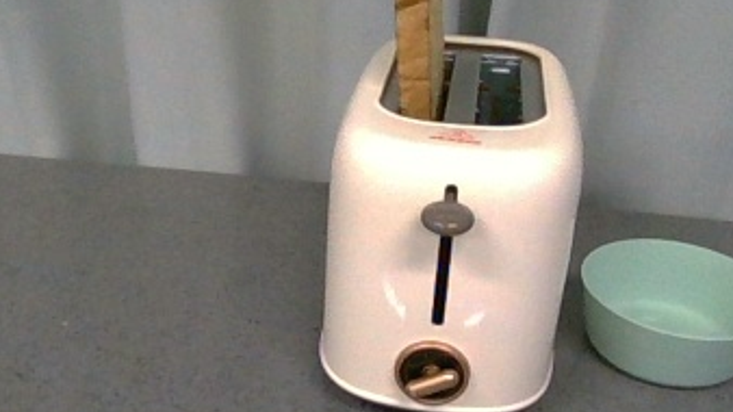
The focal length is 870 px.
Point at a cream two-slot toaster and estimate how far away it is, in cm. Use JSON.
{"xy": [452, 207], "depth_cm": 39.1}
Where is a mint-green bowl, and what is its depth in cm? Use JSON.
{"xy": [679, 315], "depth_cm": 58.2}
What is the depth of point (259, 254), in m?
0.655
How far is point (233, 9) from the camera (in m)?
0.705
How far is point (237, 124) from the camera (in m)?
0.756
